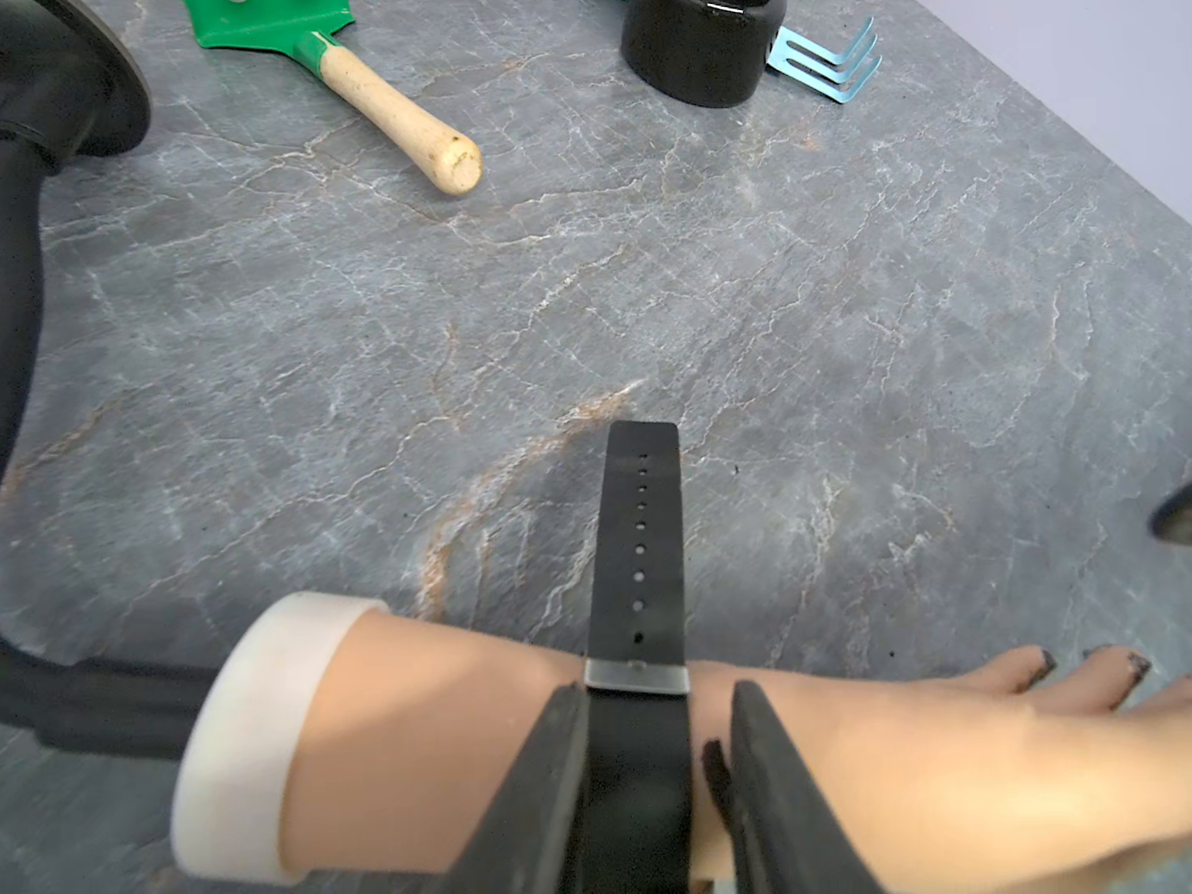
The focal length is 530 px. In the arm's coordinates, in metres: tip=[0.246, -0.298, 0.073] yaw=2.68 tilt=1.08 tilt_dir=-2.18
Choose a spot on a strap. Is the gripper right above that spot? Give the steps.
Strap: pixel (637, 820)
Spot straight below the gripper: (647, 714)
Gap right in the image ≈ -0.005 m
Gap up in the image ≈ -0.014 m
Image right, in the arm's axes = (cos(yaw), sin(yaw)) = (cos(2.68), sin(2.68)) = (-0.895, 0.445)
Image up, in the arm's axes = (-sin(yaw), cos(yaw)) = (-0.445, -0.895)
Move = gap right · image right + gap up · image up = -0.005 · (-0.895, 0.445) + (-0.014) · (-0.445, -0.895) = (0.011, 0.010) m
New position = tip + move = (0.246, -0.298) + (0.011, 0.010) = (0.257, -0.288) m
Distance to move = √(0.011² + 0.010²) = 0.015 m
Lined up (within 0.02 m)? 0.015 < 0.02, so yes
